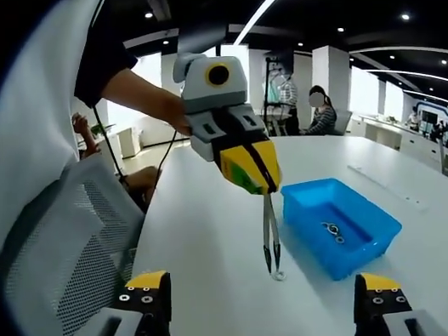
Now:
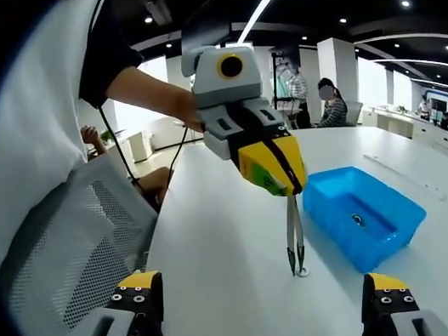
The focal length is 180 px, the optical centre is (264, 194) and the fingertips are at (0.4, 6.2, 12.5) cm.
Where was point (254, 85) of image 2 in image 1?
[239, 93]
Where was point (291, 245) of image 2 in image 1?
[267, 242]
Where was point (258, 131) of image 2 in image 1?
[239, 135]
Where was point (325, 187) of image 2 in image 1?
[305, 197]
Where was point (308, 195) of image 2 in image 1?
[287, 204]
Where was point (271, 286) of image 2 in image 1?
[250, 288]
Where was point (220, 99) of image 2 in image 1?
[207, 105]
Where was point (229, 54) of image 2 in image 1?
[217, 64]
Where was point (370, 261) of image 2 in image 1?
[344, 269]
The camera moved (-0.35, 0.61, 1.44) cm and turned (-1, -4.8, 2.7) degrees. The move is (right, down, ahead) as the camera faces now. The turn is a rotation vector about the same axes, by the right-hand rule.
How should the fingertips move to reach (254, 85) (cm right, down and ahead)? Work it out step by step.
Match in image 1: (239, 93)
Lens distortion: too large to triangulate
Depth by eye ≈ 16.9 cm
Right of the camera ≈ -1.1 cm
Down from the camera ≈ -11.8 cm
Offset = (right, down, depth) - fingertips = (-1.1, -11.8, 16.9) - (0.4, 6.2, 12.5) = (-1.5, -18.0, 4.4) cm
Is that point where the fingertips would close? no
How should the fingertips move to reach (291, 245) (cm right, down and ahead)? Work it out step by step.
Match in image 1: (267, 242)
Lens distortion: small
Corrected for the turn = (267, 242) rotated by (1, 4.8, -2.7) degrees = (284, 238)
Shift in x = 284 - 291 = -7 px, too small to triangulate
Depth by eye ≈ 16.0 cm
Right of the camera = (x - centre x) · depth / focal length = (291 - 264) · 16.0 / 180 = 2.4 cm
Down from the camera = (y - centre y) · depth / focal length = (245 - 194) · 16.0 / 180 = 4.5 cm
Offset = (right, down, depth) - fingertips = (2.4, 4.5, 16.0) - (0.4, 6.2, 12.5) = (2.0, -1.7, 3.5) cm
Is that point where the fingertips would close? no
